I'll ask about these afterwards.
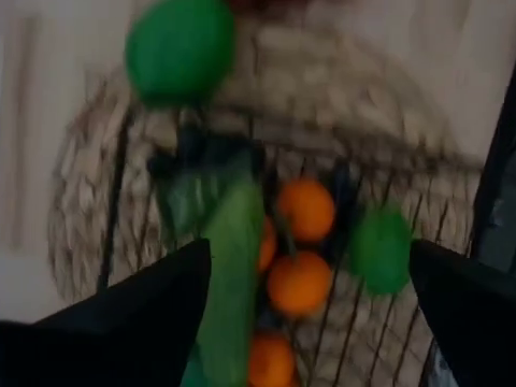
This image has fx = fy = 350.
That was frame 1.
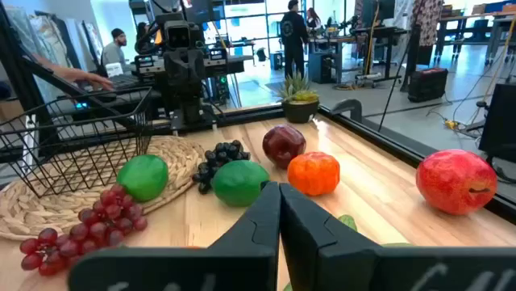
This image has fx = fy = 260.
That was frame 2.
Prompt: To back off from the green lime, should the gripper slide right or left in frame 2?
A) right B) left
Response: A

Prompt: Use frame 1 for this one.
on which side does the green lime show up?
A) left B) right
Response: B

